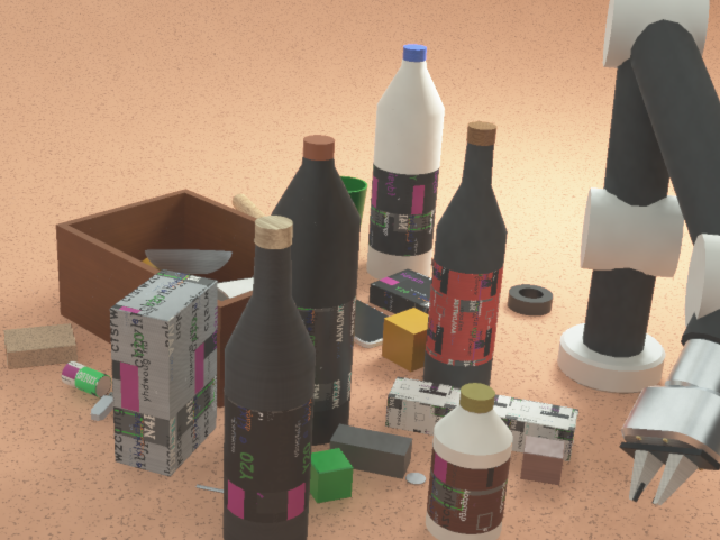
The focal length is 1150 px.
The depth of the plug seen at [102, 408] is 1.2 m.
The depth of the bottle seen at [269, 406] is 0.9 m.
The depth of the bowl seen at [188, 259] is 1.3 m.
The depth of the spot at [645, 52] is 1.2 m.
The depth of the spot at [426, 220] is 1.5 m.
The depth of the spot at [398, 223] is 1.5 m.
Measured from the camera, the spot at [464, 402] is 1.0 m away.
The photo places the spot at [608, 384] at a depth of 1.3 m.
